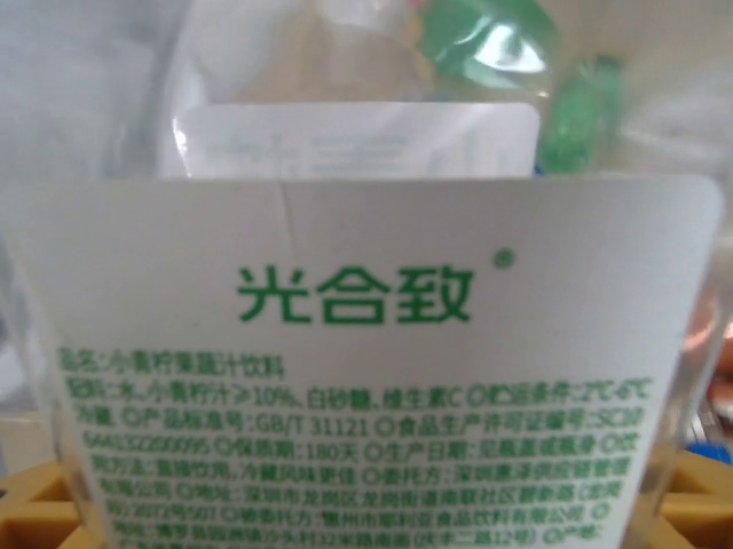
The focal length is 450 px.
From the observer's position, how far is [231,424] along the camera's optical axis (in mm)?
50

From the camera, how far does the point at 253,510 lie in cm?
5.2

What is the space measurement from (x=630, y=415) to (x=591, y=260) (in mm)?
18

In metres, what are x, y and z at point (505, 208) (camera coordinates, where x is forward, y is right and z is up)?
(0.043, 0.014, 0.006)

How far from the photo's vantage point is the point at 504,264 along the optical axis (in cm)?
4.4

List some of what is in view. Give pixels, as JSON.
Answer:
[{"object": "white-labelled clear bottle", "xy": [367, 344]}]

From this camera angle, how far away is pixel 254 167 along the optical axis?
0.148m

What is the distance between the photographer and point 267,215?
0.045 meters

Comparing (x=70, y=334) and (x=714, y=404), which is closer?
(x=70, y=334)

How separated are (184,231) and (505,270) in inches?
1.29

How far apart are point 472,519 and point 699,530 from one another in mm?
28

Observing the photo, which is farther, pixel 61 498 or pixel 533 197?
pixel 61 498

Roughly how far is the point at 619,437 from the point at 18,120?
354 mm

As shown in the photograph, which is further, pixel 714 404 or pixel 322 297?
pixel 714 404

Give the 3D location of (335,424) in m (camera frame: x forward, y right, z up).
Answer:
(0.049, -0.003, -0.017)

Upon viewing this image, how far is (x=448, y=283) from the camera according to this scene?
0.045 m

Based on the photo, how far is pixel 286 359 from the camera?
48mm

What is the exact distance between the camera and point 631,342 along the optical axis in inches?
1.77
